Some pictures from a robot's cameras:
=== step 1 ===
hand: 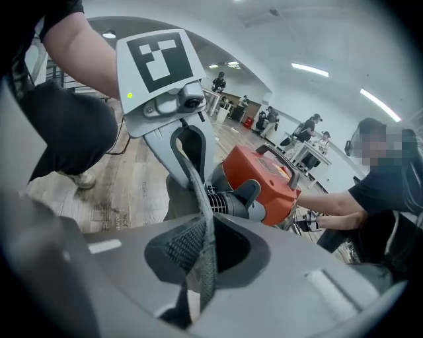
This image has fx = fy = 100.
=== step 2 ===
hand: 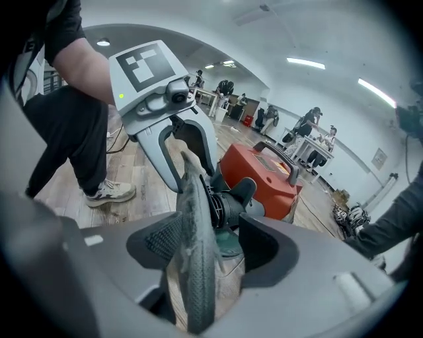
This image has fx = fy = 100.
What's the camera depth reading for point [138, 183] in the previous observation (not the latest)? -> Approximately 1.6 ft.
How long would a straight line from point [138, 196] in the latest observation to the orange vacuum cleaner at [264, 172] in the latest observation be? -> About 1.9 ft.
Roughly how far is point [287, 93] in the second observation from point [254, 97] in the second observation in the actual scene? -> roughly 5.6 ft
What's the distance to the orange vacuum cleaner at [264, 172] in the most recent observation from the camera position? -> Its depth is about 0.6 ft.
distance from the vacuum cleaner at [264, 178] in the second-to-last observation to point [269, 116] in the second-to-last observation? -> Approximately 16.2 ft.
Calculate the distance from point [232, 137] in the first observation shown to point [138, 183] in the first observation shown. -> Somewhere around 6.3 ft.
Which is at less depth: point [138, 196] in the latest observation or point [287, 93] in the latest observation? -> It's point [138, 196] in the latest observation.
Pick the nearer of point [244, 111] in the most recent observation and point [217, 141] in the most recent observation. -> Point [217, 141] in the most recent observation is nearer.
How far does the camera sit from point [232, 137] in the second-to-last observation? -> 6.7 ft, roughly.
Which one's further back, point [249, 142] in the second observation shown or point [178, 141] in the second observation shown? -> Point [249, 142] in the second observation shown is deeper.
